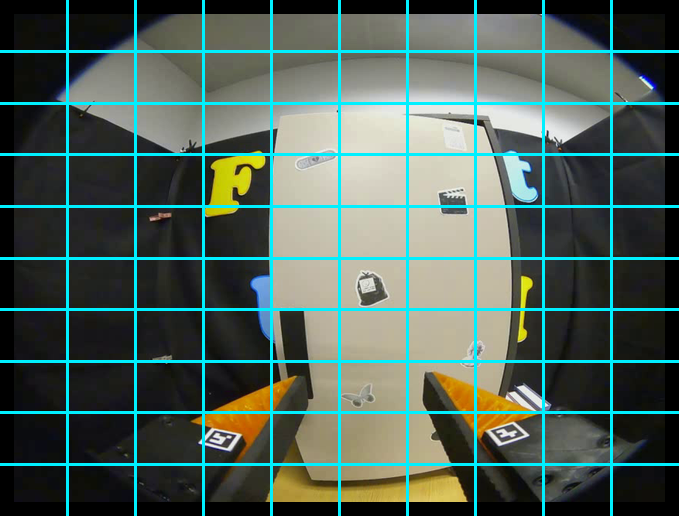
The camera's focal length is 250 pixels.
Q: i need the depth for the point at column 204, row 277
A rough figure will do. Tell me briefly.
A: It's about 850 mm away.
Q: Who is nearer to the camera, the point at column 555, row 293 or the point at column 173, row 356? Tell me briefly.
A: Going with the point at column 555, row 293.
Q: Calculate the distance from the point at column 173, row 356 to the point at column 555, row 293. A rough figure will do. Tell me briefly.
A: It's about 1560 mm.
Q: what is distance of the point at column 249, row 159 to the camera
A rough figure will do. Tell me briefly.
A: 904 mm, roughly.
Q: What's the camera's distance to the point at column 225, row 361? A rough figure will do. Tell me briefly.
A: Looks like 799 mm.
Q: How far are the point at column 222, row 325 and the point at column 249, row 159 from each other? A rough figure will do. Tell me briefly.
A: Approximately 728 mm.
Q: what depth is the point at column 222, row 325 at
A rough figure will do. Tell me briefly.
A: 815 mm or so.
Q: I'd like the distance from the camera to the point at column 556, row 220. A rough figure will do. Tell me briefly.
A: That's 718 mm.
